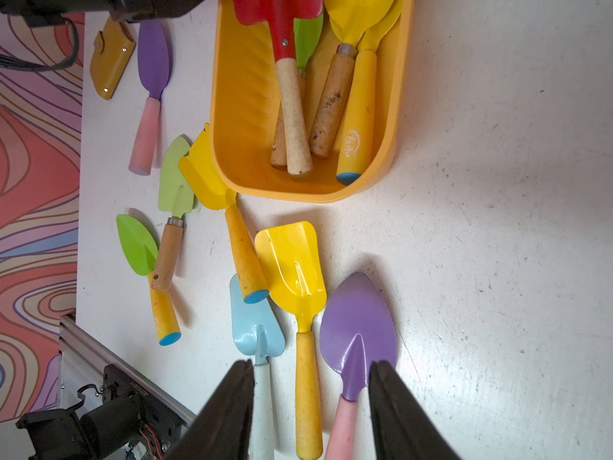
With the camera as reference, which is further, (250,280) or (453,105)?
(250,280)

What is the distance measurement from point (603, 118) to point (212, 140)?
0.286 m

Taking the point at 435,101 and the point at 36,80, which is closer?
the point at 435,101

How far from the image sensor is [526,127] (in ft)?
0.570

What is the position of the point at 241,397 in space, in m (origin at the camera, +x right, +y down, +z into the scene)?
(-0.020, 0.048, 0.081)

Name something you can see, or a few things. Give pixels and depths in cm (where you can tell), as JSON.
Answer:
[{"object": "purple shovel", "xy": [357, 319], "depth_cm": 22.7}, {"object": "box", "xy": [302, 196]}, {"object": "yellow shovel", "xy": [293, 270], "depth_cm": 26.4}]

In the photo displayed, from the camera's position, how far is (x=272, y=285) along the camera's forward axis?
0.275 meters

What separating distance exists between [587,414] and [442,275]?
4.57 inches

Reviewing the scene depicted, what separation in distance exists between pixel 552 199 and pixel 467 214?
5.1cm

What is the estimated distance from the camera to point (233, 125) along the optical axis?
0.259 meters

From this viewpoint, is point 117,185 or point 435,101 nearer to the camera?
point 435,101

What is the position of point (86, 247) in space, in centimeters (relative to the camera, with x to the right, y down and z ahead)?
(-41.8, 3.1, 50.9)

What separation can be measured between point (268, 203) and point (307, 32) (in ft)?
0.521

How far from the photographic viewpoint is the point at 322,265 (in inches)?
10.27

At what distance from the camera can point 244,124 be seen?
0.268 m

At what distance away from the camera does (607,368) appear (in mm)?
155

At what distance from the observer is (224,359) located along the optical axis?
0.328 m

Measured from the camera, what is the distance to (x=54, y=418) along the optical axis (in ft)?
1.143
